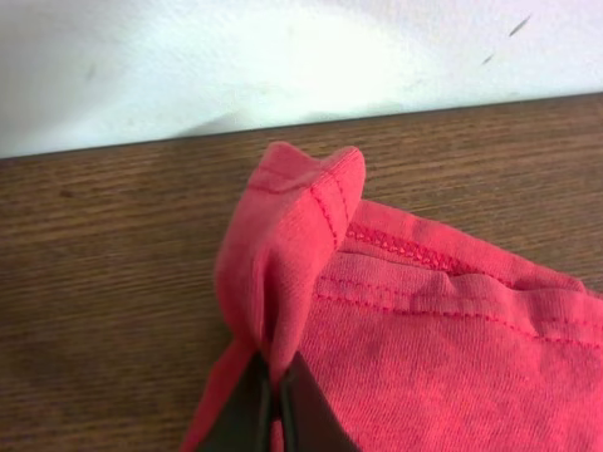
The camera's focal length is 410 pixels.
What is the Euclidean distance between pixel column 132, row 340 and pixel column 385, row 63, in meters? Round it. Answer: 0.11 m
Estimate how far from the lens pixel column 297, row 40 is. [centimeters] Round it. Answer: 11 cm
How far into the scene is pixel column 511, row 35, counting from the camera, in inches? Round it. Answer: 5 in
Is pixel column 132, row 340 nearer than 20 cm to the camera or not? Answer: yes
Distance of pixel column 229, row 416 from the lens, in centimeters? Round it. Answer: 6 cm
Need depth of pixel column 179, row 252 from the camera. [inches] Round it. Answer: 5 in
